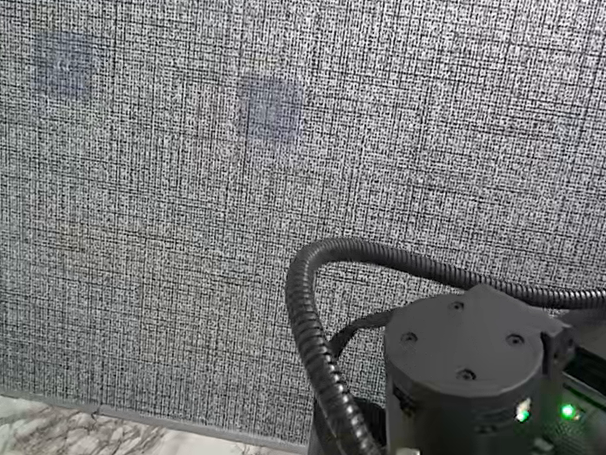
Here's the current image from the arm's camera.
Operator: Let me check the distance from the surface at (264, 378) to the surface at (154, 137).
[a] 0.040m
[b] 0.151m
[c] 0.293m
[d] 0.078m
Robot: [c] 0.293m
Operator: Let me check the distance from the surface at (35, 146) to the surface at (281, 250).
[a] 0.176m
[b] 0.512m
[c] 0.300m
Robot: [c] 0.300m
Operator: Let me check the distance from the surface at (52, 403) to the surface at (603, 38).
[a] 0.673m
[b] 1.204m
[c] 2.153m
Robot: [a] 0.673m
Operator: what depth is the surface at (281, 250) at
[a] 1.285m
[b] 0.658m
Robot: [b] 0.658m
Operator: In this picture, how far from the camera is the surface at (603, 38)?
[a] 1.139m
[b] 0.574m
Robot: [b] 0.574m
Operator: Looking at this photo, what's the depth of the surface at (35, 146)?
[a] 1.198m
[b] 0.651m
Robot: [b] 0.651m
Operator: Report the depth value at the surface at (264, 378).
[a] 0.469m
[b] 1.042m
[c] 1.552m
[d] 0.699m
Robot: [d] 0.699m
